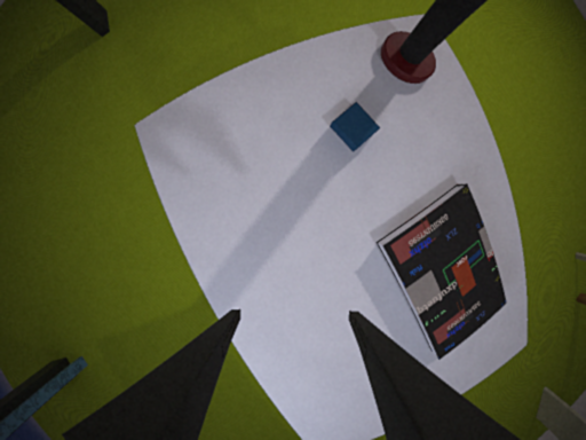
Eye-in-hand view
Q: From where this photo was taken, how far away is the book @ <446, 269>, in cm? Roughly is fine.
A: about 32 centimeters
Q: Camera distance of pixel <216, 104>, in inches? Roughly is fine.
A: about 13 inches
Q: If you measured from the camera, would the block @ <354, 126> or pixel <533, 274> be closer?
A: the block @ <354, 126>
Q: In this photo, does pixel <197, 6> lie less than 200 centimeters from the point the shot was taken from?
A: yes
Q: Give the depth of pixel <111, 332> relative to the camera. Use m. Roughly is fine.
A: about 1.23 meters
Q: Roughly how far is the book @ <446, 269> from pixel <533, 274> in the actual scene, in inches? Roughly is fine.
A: about 68 inches
